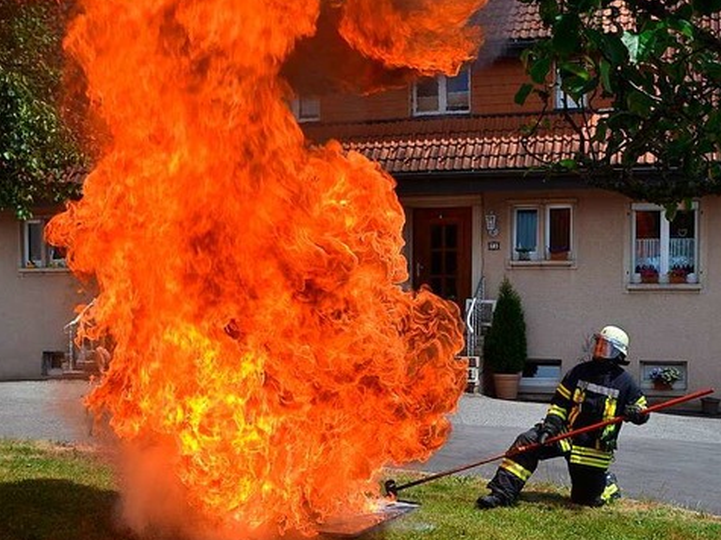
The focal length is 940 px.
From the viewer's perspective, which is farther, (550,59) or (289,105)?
(289,105)

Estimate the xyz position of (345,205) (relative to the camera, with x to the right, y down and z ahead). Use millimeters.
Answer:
(-112, -483, 7037)

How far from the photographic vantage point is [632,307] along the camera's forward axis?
16285 mm

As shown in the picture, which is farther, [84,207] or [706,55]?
[84,207]

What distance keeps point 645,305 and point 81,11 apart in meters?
11.6

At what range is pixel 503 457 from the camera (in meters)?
8.13

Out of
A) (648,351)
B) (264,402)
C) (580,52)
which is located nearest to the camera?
(580,52)

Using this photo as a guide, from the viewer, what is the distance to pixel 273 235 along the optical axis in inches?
250

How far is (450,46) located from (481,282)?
8.84m

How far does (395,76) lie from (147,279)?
539 cm

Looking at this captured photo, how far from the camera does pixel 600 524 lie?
7343mm

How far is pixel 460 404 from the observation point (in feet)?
50.0

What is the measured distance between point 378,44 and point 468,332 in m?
8.66

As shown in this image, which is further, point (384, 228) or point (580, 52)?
point (384, 228)

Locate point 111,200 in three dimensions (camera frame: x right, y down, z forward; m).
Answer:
(-1.67, -0.46, 6.41)

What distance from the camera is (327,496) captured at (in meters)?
6.69

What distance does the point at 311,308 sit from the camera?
6.49 m

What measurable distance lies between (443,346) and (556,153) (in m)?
9.39

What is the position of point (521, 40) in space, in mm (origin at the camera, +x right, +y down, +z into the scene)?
(2966, -4239, 17194)

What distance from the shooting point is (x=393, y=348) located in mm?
6843

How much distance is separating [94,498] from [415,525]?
281cm

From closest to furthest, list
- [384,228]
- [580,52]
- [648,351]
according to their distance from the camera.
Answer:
[580,52] < [384,228] < [648,351]

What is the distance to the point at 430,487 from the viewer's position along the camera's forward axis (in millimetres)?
8783
